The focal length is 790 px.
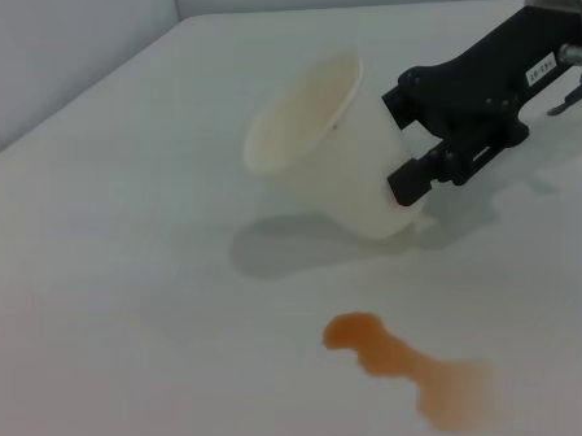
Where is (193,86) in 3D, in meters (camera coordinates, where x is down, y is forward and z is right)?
(-0.120, 0.710, -0.088)

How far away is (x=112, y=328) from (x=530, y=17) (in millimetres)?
276

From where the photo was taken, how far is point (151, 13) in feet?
2.806

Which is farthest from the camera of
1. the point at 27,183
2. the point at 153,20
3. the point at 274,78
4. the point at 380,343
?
the point at 153,20

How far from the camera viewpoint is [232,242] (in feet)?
1.524

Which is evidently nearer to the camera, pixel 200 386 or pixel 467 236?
pixel 200 386

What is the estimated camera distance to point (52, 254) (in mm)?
472

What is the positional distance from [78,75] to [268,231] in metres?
0.340

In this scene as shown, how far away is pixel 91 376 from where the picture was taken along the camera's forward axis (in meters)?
0.371

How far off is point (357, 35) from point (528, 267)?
1.437 ft

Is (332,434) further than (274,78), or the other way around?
(274,78)

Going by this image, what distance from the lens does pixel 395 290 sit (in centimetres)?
40.9

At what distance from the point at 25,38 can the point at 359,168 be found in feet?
1.233

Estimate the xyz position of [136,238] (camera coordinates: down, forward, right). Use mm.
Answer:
(12, 479, -94)

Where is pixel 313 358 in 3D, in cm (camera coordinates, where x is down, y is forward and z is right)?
(6.5, 36.8, 1.0)

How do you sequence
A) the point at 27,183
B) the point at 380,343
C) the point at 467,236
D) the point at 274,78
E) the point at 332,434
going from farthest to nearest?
the point at 274,78, the point at 27,183, the point at 467,236, the point at 380,343, the point at 332,434

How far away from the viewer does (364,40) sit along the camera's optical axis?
0.776 m

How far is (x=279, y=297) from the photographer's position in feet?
1.352

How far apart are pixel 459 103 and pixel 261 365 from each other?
167 mm

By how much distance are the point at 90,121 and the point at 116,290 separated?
0.266m

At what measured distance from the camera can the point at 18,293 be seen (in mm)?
438

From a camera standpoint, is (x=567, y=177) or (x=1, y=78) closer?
(x=567, y=177)

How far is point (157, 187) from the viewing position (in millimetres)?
537
